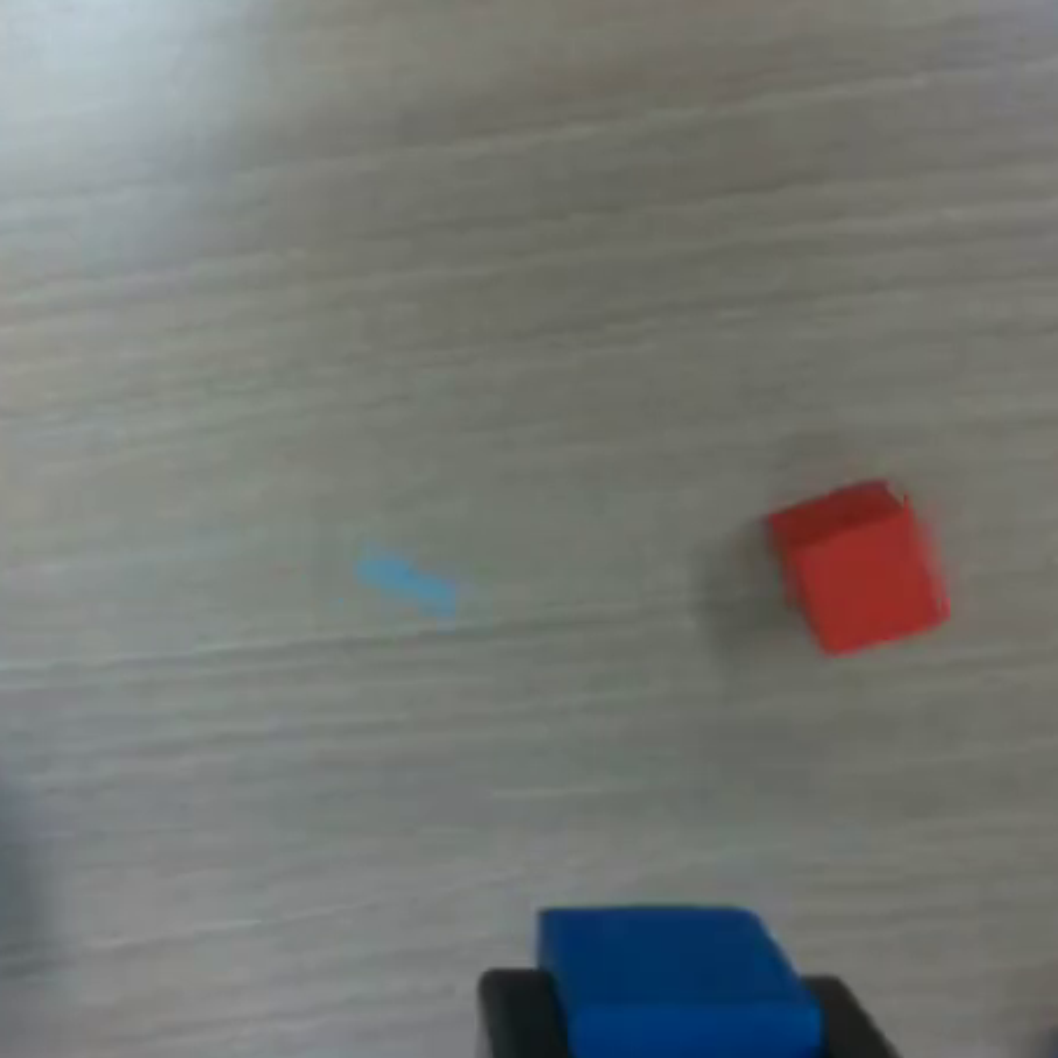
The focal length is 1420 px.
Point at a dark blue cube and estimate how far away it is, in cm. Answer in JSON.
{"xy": [694, 1026], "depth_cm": 14.0}
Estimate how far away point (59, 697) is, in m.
0.331
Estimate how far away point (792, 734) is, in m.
0.324
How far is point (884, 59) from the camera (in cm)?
28.0
